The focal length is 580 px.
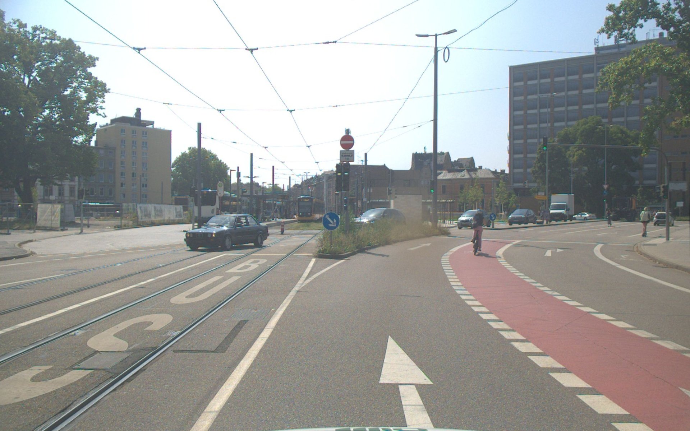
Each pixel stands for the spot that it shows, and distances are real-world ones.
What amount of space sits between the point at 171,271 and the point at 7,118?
50.9 m

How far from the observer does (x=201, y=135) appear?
4080 cm

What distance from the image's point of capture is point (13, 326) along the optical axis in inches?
285

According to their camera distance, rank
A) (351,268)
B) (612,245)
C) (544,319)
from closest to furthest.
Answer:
1. (544,319)
2. (351,268)
3. (612,245)

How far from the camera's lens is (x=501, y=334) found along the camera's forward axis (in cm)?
714

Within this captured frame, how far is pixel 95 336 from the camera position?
6.75 meters

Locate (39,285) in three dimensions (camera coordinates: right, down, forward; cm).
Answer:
(-598, 134, 1114)

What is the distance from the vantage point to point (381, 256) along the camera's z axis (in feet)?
62.3

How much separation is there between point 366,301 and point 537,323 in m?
2.92

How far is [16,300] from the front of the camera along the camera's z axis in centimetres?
940

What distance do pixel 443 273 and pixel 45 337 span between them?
9.88 meters

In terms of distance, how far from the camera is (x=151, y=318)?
795 centimetres

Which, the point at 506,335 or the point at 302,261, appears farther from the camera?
the point at 302,261

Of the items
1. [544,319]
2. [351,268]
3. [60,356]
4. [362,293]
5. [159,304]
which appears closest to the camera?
[60,356]

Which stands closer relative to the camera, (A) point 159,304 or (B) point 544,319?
(B) point 544,319

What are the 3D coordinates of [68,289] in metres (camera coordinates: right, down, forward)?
(-5.21, 1.37, 10.71)

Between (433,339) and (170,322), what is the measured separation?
341cm

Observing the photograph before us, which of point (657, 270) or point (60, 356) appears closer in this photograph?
point (60, 356)

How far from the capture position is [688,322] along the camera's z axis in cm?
846

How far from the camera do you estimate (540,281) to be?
43.9 feet

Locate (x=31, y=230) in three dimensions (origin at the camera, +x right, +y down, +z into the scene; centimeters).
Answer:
(-2494, 135, 4535)

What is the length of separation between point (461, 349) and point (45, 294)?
752 cm

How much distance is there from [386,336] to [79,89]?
68724 millimetres
